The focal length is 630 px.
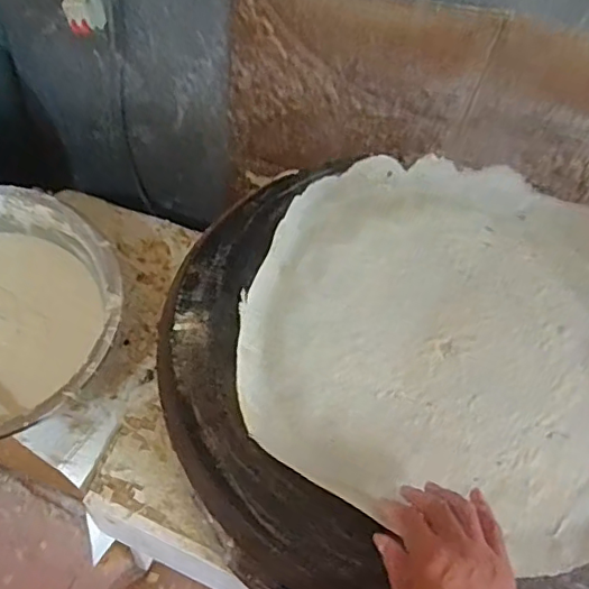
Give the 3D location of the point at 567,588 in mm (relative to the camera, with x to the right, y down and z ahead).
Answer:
(227, 254, 567)

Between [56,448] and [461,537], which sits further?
[56,448]

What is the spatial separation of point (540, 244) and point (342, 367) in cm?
29.0

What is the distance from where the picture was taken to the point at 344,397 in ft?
2.075

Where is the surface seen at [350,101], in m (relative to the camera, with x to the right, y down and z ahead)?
(0.070, -0.272, 0.963)

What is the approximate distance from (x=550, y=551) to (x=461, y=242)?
13.12 inches

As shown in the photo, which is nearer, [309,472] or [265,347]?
[309,472]

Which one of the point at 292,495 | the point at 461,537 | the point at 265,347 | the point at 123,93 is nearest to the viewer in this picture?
the point at 461,537

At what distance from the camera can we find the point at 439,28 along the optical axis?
843 mm

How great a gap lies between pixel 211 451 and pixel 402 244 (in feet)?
1.072

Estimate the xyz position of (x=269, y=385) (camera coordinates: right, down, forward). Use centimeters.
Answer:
(-2.8, 9.2, 62.2)

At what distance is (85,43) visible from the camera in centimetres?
107.3

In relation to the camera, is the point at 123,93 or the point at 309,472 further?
the point at 123,93

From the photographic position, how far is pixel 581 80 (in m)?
0.844

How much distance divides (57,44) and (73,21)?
230 millimetres

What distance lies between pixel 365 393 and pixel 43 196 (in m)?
0.608

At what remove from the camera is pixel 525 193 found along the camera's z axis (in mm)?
809

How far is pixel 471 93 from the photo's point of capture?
0.896 meters

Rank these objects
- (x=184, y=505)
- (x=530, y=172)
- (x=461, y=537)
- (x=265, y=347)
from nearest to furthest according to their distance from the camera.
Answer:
(x=461, y=537), (x=265, y=347), (x=184, y=505), (x=530, y=172)

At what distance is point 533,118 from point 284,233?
1.275 ft

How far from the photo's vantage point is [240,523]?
55.9 cm

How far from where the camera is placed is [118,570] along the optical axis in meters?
1.263

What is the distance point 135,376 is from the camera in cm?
93.5
